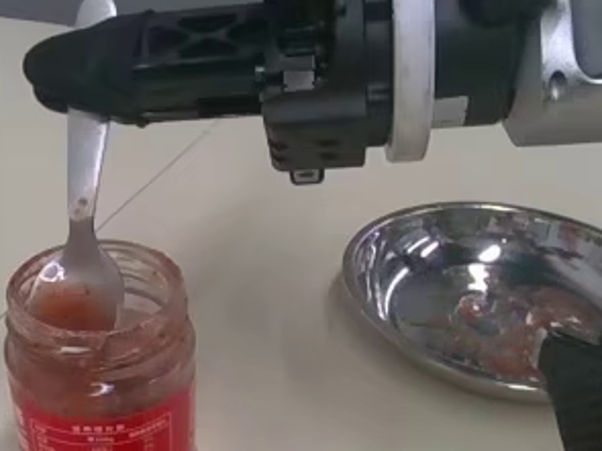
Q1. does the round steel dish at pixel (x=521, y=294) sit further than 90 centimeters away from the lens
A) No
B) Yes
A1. A

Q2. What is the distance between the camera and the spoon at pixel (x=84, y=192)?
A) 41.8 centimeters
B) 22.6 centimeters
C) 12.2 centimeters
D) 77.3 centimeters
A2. B

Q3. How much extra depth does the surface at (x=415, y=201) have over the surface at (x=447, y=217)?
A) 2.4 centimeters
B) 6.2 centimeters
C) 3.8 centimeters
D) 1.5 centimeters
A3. B

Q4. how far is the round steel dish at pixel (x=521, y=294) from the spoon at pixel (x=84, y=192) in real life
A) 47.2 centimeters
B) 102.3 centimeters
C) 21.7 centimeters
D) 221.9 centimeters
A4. C

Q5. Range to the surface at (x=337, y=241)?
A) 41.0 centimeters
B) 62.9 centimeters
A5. A

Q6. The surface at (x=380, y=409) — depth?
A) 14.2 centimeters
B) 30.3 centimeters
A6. B

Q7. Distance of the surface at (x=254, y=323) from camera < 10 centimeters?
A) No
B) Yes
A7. A

